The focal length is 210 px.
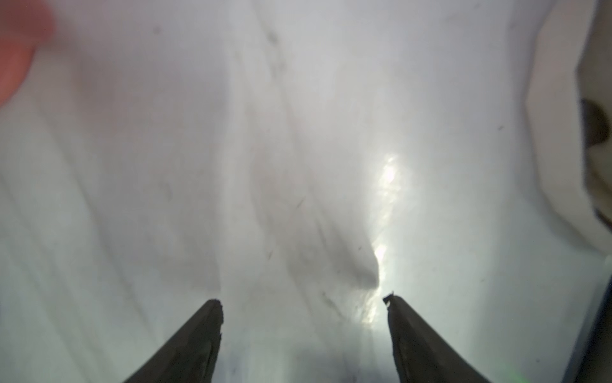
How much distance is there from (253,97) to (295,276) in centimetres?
8.0

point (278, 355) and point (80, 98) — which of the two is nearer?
point (80, 98)

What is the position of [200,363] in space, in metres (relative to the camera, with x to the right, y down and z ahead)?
(-0.038, 0.062, 0.080)

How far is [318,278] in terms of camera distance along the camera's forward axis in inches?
4.16

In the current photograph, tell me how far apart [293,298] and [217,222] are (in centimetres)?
5.2

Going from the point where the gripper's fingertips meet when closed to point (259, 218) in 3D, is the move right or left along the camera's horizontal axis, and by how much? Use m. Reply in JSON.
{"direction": "left", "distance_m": 0.019}

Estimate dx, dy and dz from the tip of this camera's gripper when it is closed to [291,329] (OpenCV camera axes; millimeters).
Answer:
(-5, 19, 16)

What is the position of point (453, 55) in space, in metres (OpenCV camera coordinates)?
(0.062, -0.050, 0.088)

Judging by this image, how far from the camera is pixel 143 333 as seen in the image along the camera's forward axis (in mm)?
110

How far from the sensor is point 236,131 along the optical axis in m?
0.093

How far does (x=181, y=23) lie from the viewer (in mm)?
86

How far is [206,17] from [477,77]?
0.370 ft

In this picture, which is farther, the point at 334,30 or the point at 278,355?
the point at 278,355

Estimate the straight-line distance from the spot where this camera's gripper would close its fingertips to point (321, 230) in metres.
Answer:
0.033

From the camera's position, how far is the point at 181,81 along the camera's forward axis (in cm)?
8.9

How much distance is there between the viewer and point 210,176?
96 millimetres

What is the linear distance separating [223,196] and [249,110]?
38 millimetres

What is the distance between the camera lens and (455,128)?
0.093m

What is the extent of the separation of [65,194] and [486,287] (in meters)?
0.203

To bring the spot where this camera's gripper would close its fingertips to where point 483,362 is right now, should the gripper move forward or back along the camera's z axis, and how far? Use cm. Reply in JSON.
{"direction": "forward", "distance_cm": 2.0}

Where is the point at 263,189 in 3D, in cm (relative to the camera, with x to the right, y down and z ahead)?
(-1.8, 0.2, 9.7)

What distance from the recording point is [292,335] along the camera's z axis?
0.111 meters

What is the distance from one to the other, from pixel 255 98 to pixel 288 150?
0.024 metres

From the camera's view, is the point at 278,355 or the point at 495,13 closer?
the point at 495,13

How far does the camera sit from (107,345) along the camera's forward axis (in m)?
0.111
